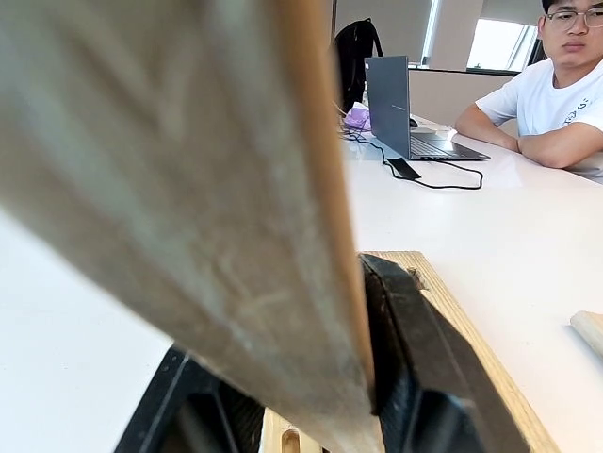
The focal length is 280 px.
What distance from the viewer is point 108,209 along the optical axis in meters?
0.041

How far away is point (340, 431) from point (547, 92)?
1092mm

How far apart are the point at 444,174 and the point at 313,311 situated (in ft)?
1.979

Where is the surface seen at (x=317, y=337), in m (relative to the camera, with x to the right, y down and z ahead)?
(0.001, 0.019, 0.058)

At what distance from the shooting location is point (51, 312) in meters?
0.241

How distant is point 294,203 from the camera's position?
4.5 cm

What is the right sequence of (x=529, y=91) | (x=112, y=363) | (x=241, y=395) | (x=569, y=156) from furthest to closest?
(x=529, y=91) → (x=569, y=156) → (x=112, y=363) → (x=241, y=395)

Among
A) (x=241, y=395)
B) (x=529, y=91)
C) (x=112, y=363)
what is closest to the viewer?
(x=241, y=395)

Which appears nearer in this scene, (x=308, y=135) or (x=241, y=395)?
(x=308, y=135)

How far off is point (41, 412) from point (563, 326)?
1.325ft

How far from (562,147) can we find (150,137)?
917 mm

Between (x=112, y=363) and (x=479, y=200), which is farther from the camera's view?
(x=479, y=200)

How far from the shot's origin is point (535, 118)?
2.736 ft

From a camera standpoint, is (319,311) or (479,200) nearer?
(319,311)

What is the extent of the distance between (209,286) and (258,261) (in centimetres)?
1.0

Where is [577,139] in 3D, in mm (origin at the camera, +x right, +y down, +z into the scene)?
(632, -254, 675)

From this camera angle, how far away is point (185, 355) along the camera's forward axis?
0.061 meters

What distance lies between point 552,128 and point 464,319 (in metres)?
0.877

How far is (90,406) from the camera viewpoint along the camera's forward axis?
18.1cm

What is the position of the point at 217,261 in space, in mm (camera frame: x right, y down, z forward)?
(-16, 3, 48)

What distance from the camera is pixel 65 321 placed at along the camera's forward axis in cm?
23.5

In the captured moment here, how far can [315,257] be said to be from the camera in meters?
0.050

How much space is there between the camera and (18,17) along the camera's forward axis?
0.034m
